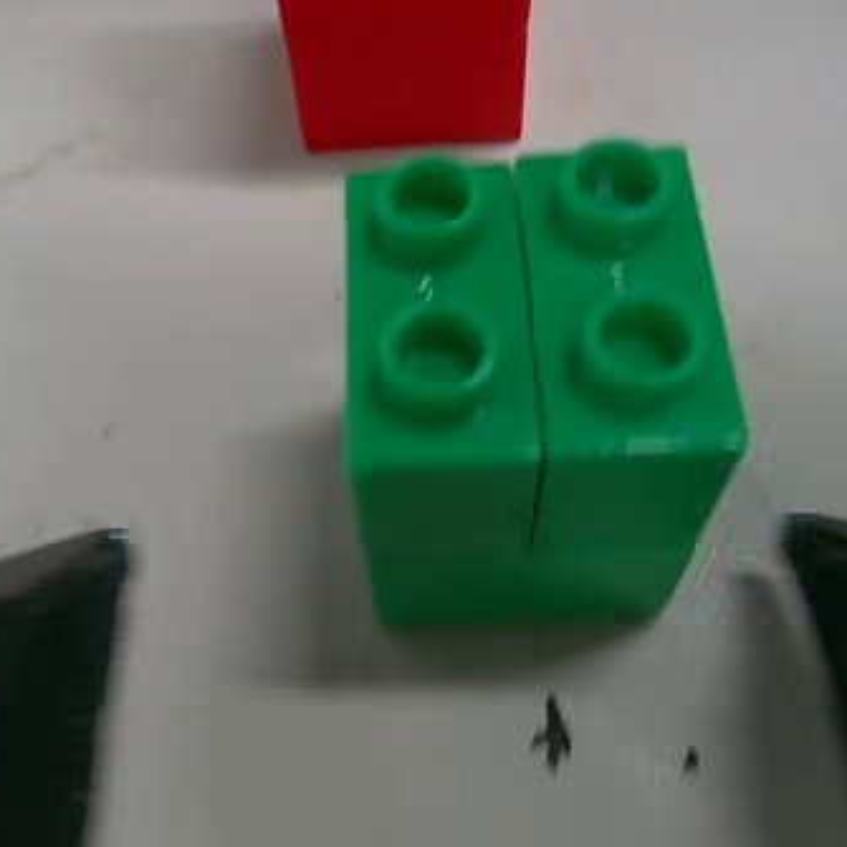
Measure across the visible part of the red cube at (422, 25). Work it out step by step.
Physical span ≈ 3.1 cm
Edge pixels: (281, 25), (529, 25)
Span in pixels = 529 - 281 = 248 px
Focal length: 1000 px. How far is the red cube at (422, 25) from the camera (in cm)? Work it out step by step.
Distance from the camera = focal length * physical span / span in pixels = 1000 * 3.1 / 248 = 12.5 cm
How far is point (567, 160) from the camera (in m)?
0.10
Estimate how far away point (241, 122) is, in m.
0.15
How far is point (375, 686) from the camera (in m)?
0.11
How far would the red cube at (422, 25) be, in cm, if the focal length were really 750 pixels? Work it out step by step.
Distance from the camera = focal length * physical span / span in pixels = 750 * 3.1 / 248 = 9.4 cm
